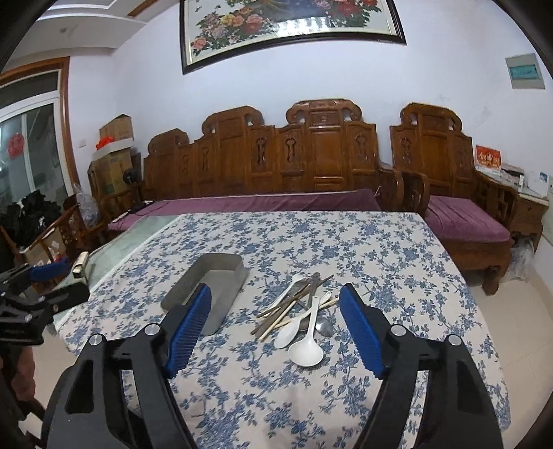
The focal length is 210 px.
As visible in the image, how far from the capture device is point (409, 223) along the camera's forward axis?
644mm

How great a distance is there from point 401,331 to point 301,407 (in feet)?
0.833

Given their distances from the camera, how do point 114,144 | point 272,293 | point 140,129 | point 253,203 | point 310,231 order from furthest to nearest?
point 140,129, point 114,144, point 253,203, point 310,231, point 272,293

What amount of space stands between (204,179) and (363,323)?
5.704ft

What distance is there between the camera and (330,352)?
0.990 feet

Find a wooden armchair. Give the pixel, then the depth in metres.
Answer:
[449,193], 1.101 metres

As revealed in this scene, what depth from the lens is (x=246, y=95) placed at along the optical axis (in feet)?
4.431

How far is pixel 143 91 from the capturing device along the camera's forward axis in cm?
150.6

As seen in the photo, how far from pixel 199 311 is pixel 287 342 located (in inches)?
11.06

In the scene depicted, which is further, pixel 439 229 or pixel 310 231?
pixel 439 229

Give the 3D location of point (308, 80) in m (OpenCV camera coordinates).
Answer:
(0.234, -1.063, 1.194)

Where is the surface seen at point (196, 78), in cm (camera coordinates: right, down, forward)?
(-66.7, -131.2, 135.9)

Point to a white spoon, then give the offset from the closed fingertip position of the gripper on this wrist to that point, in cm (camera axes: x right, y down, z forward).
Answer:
(307, 349), offset (5.0, 14.8, 17.1)

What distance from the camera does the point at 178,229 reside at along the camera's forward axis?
0.822 meters

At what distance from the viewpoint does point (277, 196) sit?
138.9cm

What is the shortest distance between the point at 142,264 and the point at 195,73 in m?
1.652

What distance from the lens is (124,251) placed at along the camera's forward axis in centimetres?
71.3

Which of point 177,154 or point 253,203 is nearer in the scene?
point 253,203

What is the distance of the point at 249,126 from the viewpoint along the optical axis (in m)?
1.432
